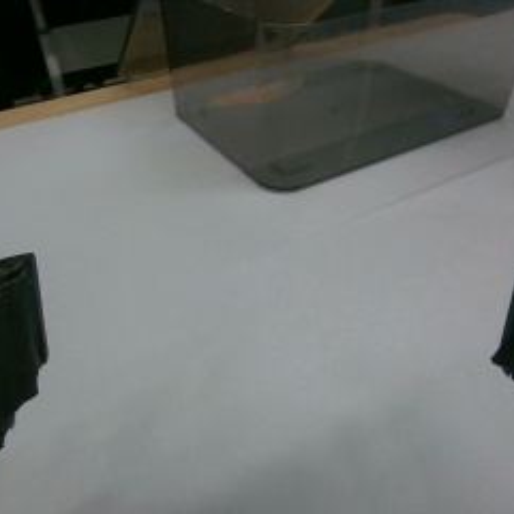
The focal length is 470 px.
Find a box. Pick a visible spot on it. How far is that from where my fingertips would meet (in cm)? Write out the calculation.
Where the fingertips would meet: at (268, 288), depth ~ 11.4 cm
Box: at (322, 84), depth ~ 25.9 cm
Ahead = object depth - fingertip depth = 25.9 - 11.4 = 14.5 cm
Right of the fingertips ~ 4.2 cm
Down from the fingertips ~ -10.4 cm
Distance = sqrt(ahead**2 + right**2 + down**2) = sqrt(14.5**2 + 4.2**2 + (-10.4)**2) = 18.3 cm
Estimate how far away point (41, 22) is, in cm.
148.3
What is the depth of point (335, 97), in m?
0.267
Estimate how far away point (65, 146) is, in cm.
35.7
